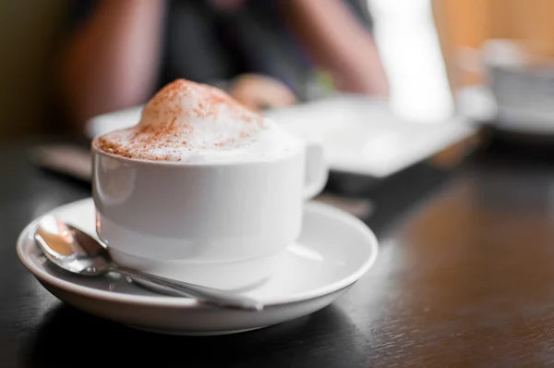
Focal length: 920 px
Tell me which of the metal spoon and the saucer rim at (196, 302) sits nearer to the lens. Reply in plain English.
Comparing the metal spoon and the saucer rim at (196, 302), the smaller distance from the camera belongs to the saucer rim.

How far does the camera sit from the white ceramic cup at (204, 214) in mm? Reply in plain English.
The white ceramic cup at (204, 214) lies at roughly 382 mm from the camera.

How far into the scene is the cup rim at (190, 165), counting from the camera in mm? Reply in plain English.
The distance between the lens and the cup rim at (190, 165) is 374 mm.

Let me know whether the white saucer is farther from the camera than 300 mm.
Yes.

In the actual world, the saucer rim at (196, 302) is how far from the white ceramic cup at (204, 214) in mm? Reply in plain English.
The real-world distance between the saucer rim at (196, 302) and the white ceramic cup at (204, 214) is approximately 50 mm.

